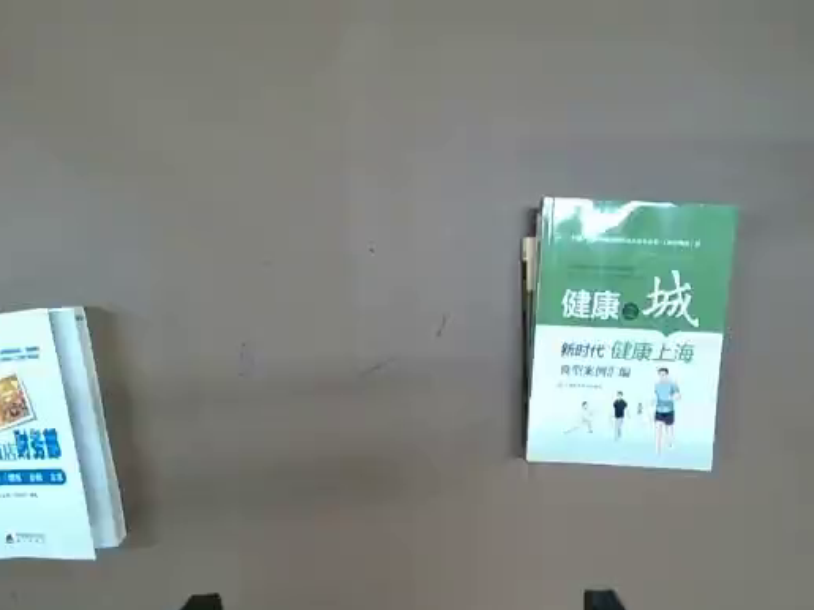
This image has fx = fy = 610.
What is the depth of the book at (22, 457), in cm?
58.2
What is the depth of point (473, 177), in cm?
57.5
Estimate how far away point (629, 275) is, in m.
0.55
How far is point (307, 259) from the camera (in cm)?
58.6
